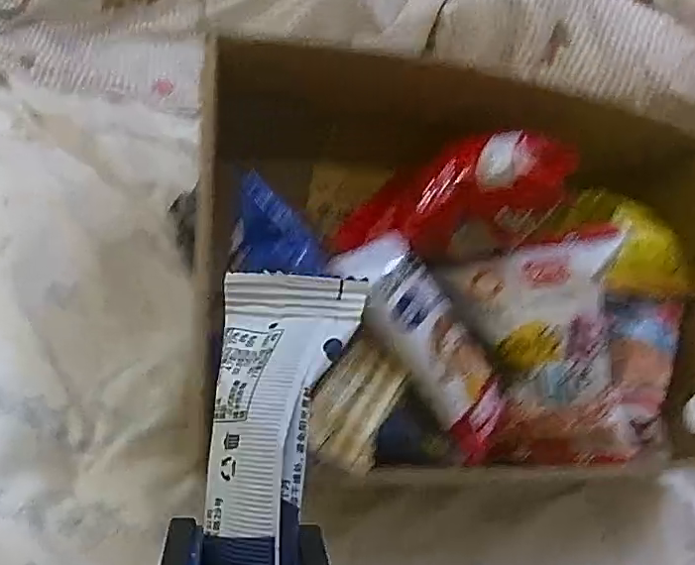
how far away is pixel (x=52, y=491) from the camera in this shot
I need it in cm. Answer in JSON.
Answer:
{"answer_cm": 24.3}
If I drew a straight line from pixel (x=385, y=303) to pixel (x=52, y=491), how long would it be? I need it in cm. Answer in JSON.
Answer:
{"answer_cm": 17.2}
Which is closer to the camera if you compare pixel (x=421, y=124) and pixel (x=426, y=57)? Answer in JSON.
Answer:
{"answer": "pixel (x=426, y=57)"}
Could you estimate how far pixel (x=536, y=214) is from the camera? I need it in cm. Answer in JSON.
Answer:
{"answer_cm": 25.8}
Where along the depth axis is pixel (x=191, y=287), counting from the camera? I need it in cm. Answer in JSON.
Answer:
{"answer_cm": 35.4}
